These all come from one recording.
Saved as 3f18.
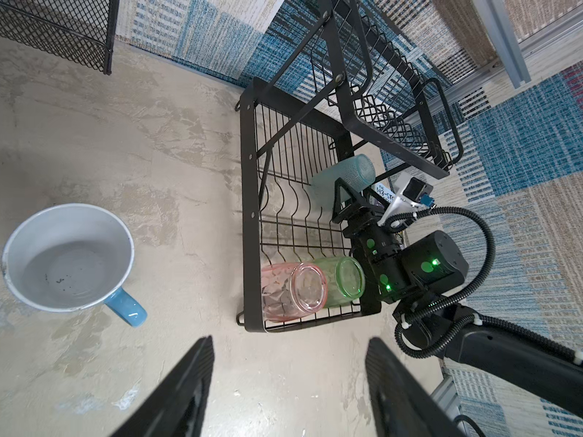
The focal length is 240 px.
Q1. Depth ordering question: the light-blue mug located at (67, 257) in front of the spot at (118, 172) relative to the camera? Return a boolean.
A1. True

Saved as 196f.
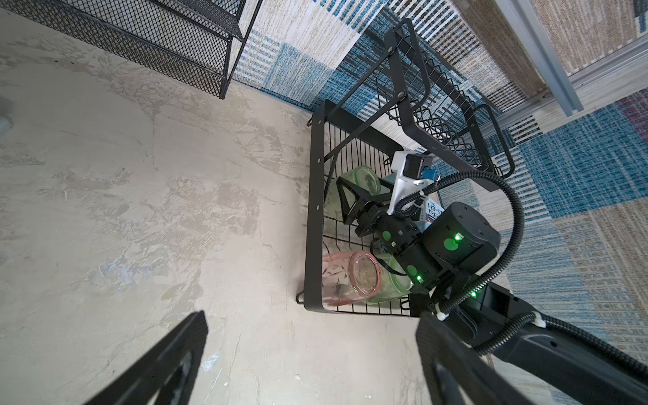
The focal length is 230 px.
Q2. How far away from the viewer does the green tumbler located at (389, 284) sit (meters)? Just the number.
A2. 0.370

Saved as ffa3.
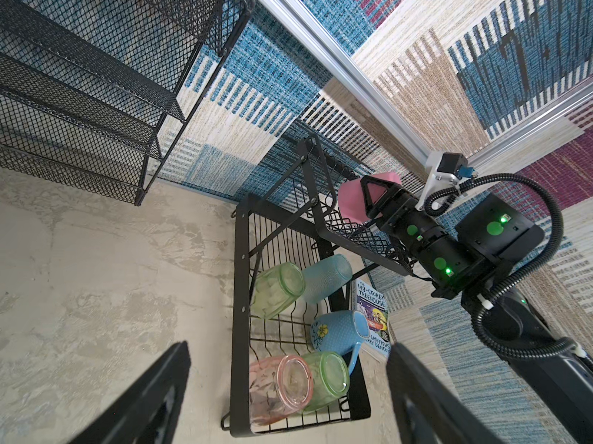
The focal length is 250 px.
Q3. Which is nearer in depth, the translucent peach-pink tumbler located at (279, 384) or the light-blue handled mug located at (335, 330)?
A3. translucent peach-pink tumbler

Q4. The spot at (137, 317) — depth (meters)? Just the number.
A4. 0.361

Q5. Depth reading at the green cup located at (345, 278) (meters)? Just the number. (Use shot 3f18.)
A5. 0.377

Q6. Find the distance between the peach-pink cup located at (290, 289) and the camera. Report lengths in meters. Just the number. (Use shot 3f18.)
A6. 0.313

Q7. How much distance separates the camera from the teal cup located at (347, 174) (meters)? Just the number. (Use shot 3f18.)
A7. 0.466

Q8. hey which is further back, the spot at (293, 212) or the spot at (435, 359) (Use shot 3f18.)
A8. spot at (435, 359)

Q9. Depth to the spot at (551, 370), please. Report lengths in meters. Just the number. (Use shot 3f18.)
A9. 0.284

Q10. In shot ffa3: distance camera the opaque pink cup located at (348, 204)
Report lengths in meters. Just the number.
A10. 0.454

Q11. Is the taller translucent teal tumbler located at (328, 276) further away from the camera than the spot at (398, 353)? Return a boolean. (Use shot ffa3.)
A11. True

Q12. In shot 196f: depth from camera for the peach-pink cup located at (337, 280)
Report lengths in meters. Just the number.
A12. 0.341

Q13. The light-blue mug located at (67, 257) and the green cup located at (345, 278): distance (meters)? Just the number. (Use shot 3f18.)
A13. 0.350

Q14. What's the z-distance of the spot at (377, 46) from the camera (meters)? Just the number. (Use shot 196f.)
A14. 0.475

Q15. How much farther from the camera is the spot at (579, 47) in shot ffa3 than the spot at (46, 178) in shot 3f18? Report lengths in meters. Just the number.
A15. 0.247

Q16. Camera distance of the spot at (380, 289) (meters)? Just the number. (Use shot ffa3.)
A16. 0.935

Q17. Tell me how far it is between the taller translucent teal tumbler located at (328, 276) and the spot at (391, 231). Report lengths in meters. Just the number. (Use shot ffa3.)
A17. 0.194

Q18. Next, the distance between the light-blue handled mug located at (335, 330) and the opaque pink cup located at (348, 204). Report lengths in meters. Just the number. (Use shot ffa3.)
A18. 0.244

